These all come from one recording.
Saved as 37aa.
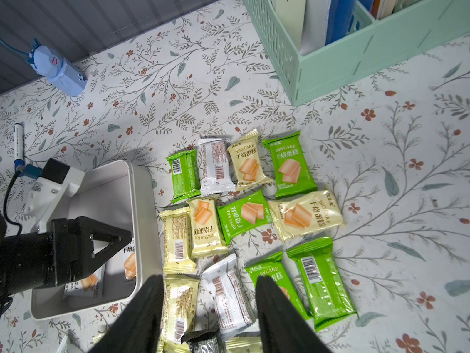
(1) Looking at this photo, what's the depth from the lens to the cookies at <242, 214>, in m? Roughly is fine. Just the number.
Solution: 0.28
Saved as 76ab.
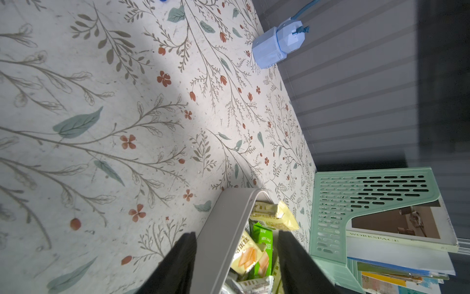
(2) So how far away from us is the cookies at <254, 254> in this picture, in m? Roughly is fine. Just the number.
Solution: 0.22
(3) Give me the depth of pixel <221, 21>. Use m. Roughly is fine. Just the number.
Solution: 0.28
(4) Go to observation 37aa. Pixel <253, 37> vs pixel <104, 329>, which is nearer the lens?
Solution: pixel <104, 329>
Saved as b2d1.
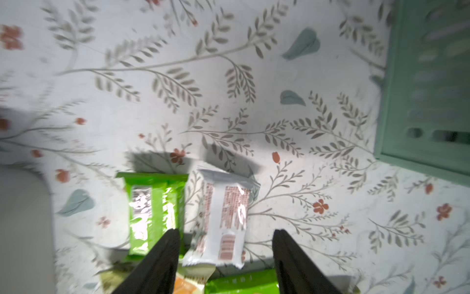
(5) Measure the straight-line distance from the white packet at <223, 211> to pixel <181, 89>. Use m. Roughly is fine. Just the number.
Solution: 0.10
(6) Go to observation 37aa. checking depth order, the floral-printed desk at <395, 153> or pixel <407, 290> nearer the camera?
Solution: pixel <407, 290>
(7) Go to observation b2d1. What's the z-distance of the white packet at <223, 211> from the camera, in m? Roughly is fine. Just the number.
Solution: 0.13
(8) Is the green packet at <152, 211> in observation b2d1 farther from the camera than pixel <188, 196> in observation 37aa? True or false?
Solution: false
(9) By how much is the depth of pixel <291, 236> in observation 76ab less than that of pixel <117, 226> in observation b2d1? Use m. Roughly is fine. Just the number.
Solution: 0.06
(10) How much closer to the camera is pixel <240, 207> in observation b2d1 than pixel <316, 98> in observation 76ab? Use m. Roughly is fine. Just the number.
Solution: 0.35
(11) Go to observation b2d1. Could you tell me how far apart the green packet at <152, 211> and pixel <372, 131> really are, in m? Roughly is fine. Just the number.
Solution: 0.20
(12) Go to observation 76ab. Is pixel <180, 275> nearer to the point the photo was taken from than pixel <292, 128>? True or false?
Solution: true
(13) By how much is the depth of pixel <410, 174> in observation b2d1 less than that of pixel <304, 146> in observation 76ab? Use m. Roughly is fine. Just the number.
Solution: 0.38
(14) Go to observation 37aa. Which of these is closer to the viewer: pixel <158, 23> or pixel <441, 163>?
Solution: pixel <441, 163>
